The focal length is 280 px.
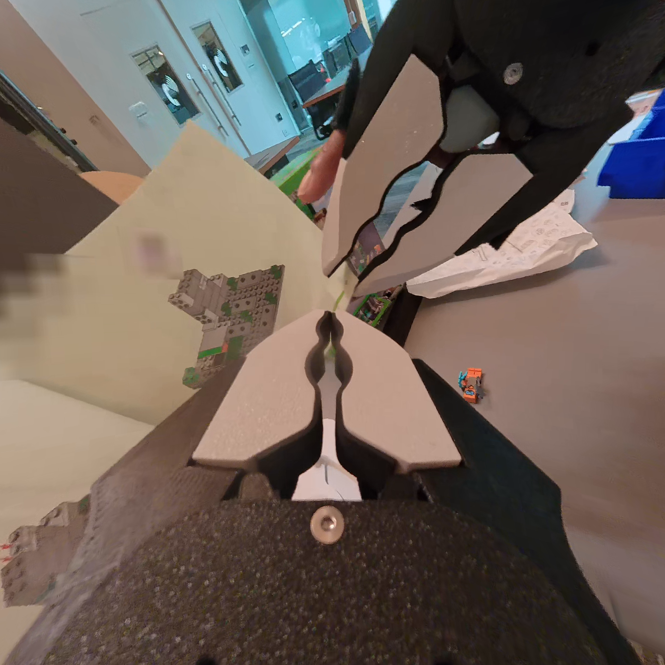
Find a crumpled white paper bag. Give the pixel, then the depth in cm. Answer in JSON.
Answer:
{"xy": [504, 259], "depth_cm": 45.5}

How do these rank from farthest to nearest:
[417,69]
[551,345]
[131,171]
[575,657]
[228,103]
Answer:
[228,103], [131,171], [551,345], [417,69], [575,657]

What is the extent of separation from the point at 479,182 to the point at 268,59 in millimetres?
6771

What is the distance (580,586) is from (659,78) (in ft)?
0.757

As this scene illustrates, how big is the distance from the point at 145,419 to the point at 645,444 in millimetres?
412

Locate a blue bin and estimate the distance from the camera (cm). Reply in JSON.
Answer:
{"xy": [637, 165], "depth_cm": 43.4}

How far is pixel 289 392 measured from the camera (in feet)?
0.265

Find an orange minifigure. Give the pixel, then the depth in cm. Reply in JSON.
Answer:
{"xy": [471, 385], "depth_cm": 34.1}

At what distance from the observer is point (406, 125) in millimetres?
110

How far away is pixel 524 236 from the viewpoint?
0.456m

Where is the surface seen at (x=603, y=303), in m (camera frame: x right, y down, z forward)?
(0.337, -0.036, 0.347)

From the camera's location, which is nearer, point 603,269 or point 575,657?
point 575,657

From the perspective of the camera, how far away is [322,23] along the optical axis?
180.73 inches

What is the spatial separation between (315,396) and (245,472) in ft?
0.086

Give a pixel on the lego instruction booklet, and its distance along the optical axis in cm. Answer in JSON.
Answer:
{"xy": [173, 306], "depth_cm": 20.6}

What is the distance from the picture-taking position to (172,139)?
398.3cm

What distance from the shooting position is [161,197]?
206 mm

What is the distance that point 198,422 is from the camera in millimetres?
71

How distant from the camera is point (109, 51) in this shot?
3337 mm

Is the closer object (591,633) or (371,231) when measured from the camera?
(591,633)

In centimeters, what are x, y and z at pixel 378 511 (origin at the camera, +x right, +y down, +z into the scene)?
(0.8, 3.3, 5.1)
